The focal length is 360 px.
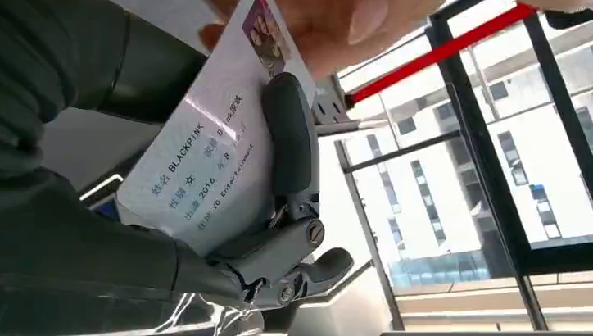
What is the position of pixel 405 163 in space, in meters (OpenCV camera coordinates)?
(1.118, -0.046, 3.651)

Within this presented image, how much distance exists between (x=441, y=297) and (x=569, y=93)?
7.091ft

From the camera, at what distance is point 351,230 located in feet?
11.979

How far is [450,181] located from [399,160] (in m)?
0.535

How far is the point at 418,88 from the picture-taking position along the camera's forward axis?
3516 mm

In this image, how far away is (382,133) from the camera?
3.730 m

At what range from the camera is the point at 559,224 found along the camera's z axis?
9.608 feet

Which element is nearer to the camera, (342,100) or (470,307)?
(342,100)

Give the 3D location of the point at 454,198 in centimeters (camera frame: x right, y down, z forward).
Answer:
(152.8, 29.7, 343.9)

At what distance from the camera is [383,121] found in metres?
3.717

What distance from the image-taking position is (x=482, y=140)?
3136mm

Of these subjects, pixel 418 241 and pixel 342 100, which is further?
pixel 418 241

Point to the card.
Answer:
(204, 165)

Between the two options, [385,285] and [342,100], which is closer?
[342,100]

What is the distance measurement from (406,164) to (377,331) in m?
1.637

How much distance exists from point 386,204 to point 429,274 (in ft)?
2.682

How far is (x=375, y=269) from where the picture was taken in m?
3.734

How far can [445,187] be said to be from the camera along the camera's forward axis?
3.471 meters
